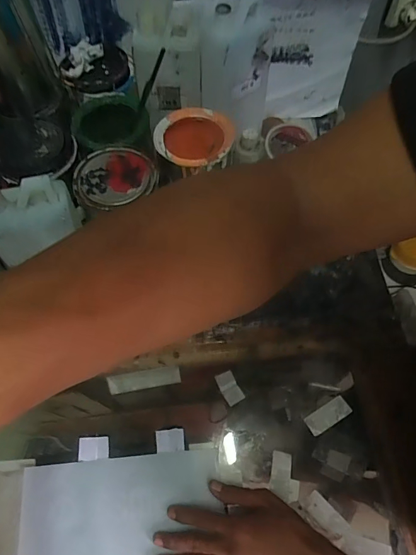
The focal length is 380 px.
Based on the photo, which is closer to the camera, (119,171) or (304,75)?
(119,171)

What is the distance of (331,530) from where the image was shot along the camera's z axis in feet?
1.414

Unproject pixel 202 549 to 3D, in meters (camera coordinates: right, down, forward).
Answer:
(-0.006, 0.301, 0.391)

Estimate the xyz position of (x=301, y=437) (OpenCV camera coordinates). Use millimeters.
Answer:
(123, 211, 485)

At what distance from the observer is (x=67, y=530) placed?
1.398 feet

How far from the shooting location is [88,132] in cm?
57.5

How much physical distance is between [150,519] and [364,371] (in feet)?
1.135

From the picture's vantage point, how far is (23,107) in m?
0.554

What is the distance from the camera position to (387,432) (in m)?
0.486

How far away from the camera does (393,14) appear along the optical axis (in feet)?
2.711

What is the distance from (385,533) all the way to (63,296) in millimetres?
491

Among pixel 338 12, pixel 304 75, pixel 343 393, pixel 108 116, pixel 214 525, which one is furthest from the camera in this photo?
pixel 304 75

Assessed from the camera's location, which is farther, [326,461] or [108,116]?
[108,116]

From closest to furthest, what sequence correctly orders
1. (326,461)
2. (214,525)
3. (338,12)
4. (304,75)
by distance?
1. (214,525)
2. (326,461)
3. (338,12)
4. (304,75)

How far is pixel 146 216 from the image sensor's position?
0.575 ft

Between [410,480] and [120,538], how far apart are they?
362 mm

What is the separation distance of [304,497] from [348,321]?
25.2 centimetres

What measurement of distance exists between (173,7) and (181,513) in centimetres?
68.1

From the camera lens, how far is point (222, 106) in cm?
65.4

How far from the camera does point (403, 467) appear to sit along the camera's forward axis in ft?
1.510

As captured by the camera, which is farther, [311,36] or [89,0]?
[311,36]

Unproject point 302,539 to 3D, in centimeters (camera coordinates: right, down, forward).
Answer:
(10.1, 27.8, 37.7)

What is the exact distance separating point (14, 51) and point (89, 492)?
556 mm
